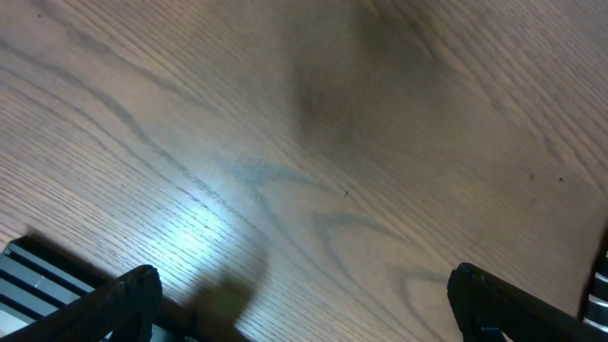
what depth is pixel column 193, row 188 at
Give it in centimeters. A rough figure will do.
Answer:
About 32 cm
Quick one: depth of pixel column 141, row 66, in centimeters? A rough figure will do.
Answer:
About 30 cm
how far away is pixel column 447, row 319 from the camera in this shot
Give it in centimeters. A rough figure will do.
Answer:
About 36 cm
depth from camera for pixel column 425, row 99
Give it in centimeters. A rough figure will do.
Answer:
About 34 cm
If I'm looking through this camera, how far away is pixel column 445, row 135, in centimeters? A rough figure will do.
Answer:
About 34 cm
